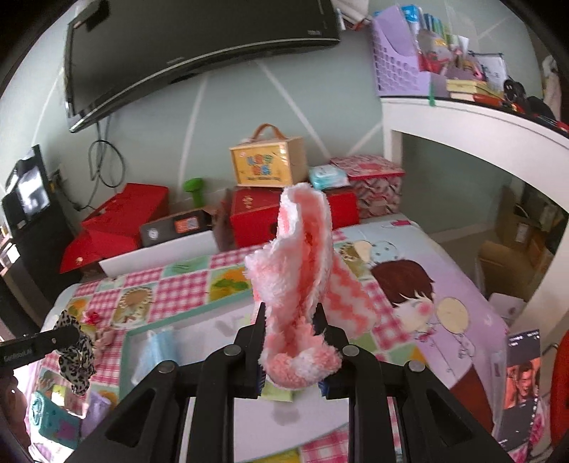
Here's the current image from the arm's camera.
Q1. What distance separates the spot at pixel (130, 155) from the spot at pixel (219, 237) (millimetres)? No need to be exact. Digits only.
A1. 531

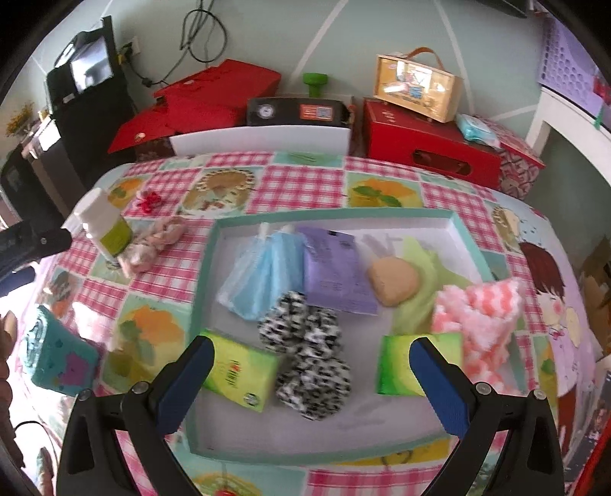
Q2. What distance separates the spot at pixel (233, 77) from the spot at pixel (230, 325) (millimetres)? No need to be exact. Digits only.
A2. 598

